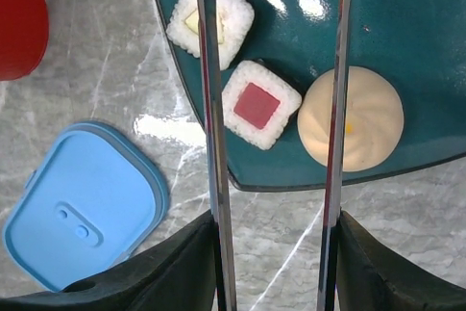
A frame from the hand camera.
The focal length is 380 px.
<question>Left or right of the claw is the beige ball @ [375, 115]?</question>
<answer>Should be right.</answer>
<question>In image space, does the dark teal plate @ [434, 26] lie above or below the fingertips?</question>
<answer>In the image, the dark teal plate @ [434, 26] is above the fingertips.</answer>
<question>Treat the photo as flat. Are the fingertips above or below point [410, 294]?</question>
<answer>In the photo, the fingertips are above point [410, 294].</answer>
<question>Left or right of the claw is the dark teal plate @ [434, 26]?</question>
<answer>Should be right.</answer>
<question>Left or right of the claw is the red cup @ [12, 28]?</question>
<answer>Should be left.</answer>
